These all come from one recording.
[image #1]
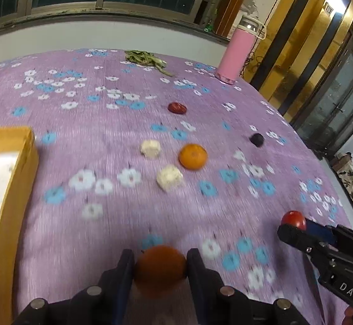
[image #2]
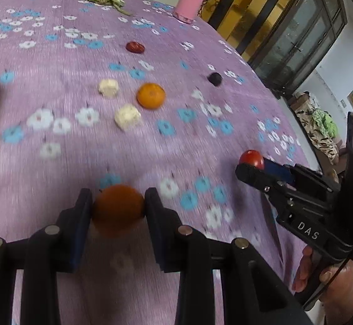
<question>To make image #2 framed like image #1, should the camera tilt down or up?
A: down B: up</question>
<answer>B</answer>
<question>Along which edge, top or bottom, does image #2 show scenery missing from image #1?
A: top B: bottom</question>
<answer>B</answer>
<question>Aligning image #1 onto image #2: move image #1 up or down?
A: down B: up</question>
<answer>B</answer>
